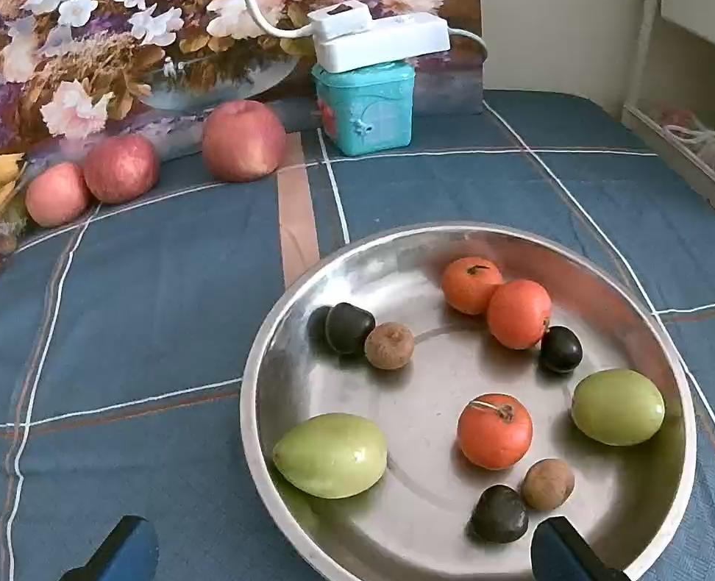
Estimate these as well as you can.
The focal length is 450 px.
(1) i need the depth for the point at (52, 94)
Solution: around 372 mm
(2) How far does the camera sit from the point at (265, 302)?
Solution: around 282 mm
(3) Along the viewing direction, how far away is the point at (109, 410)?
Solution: around 235 mm
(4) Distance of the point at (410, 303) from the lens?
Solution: around 276 mm
